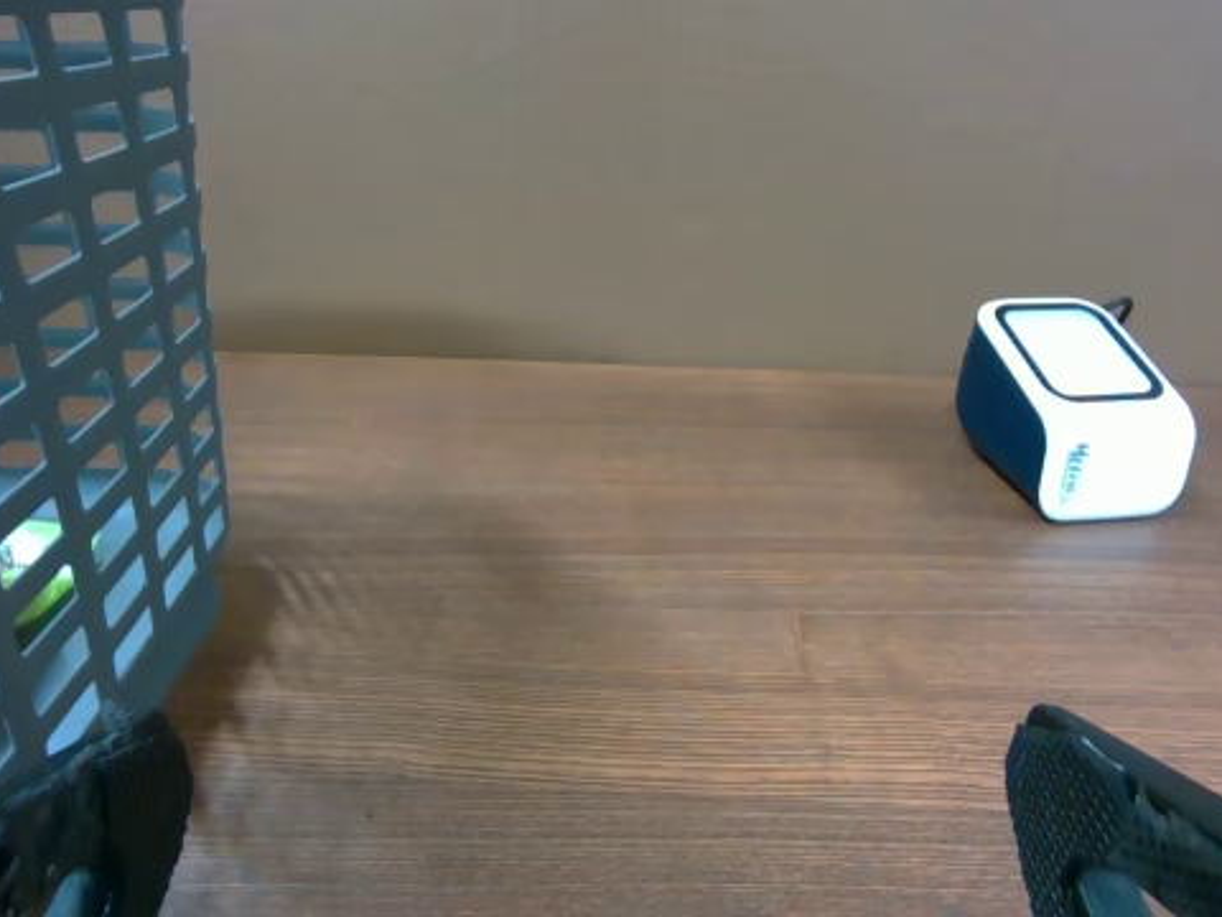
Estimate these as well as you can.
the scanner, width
That'd be about 0.146 m.
